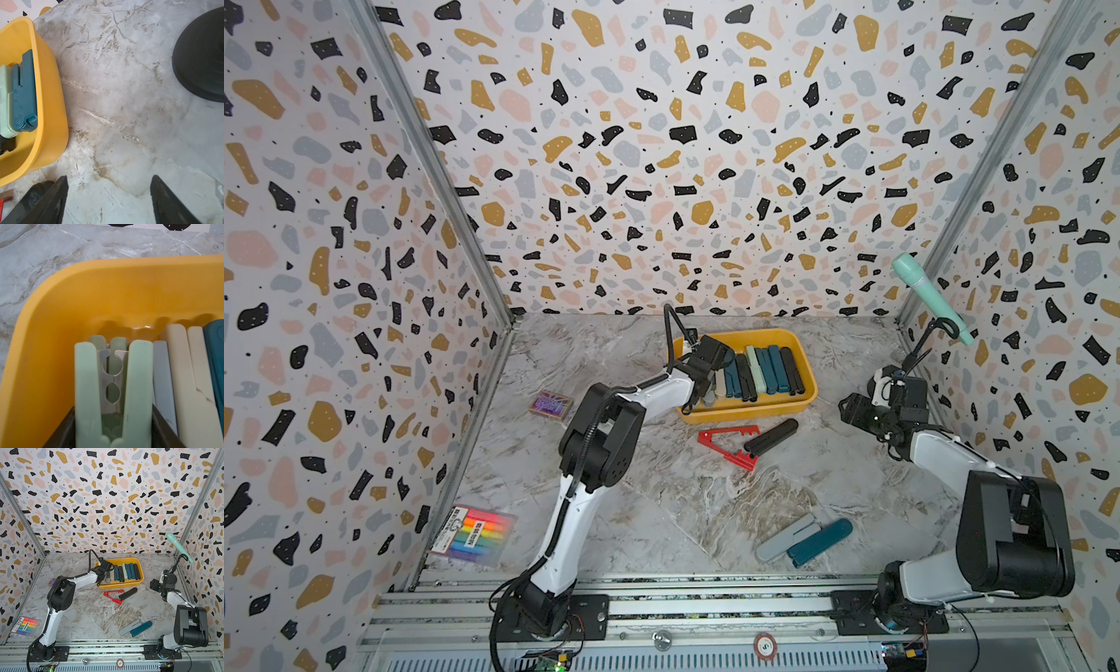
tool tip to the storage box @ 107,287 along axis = 44 millimetres
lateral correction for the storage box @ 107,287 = 2 millimetres left
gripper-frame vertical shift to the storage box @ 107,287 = 78 millimetres up
